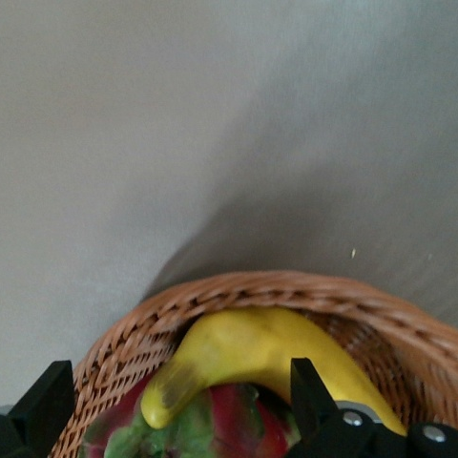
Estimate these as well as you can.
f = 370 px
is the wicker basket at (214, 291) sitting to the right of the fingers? yes
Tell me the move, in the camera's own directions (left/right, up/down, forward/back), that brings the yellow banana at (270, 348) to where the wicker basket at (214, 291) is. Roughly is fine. 27 mm to the left; 28 mm up; 3 mm back
